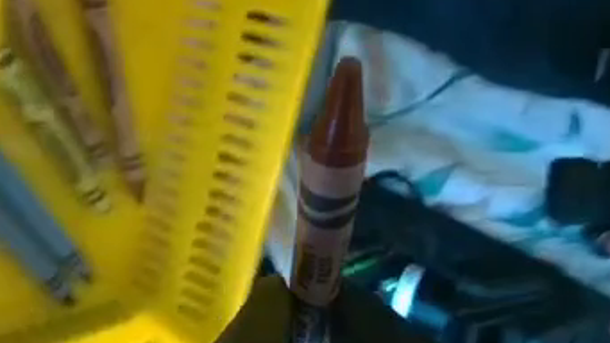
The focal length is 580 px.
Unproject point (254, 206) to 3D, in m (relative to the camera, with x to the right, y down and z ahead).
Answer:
(-0.018, 0.012, 0.200)

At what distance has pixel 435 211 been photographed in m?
0.441

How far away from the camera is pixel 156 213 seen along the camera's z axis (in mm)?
218

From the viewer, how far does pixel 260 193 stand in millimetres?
198

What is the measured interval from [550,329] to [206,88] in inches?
11.91

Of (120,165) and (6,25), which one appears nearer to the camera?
(6,25)

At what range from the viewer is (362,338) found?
8.4 cm

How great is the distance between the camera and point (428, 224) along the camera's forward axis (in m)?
0.443

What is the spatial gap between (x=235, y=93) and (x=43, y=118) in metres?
0.062

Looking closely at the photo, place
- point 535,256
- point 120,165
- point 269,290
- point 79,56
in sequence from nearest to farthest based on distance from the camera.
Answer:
point 269,290 < point 79,56 < point 120,165 < point 535,256

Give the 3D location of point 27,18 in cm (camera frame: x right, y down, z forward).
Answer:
(-7.9, -4.3, 16.0)

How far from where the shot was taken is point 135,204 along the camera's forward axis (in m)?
0.217

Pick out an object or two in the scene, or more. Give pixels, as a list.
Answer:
- brown crayon (321,217)

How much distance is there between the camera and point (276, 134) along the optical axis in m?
0.192

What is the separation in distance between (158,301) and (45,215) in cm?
6.1

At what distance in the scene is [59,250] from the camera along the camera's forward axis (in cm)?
19.2

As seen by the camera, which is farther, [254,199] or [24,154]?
[254,199]

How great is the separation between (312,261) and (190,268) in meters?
0.134
